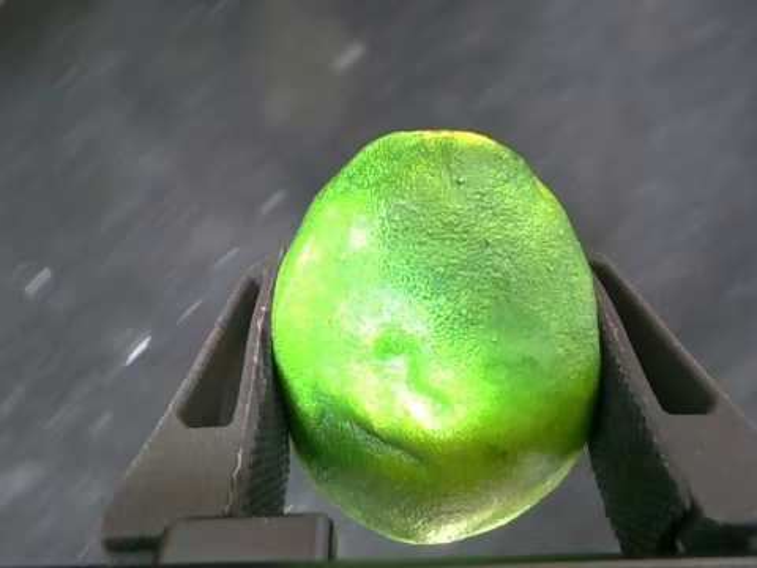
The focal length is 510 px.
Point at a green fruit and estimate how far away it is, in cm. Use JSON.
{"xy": [439, 355], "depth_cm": 7.9}
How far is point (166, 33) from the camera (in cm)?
15.0
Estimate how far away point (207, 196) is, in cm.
16.4
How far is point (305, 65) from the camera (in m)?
0.16
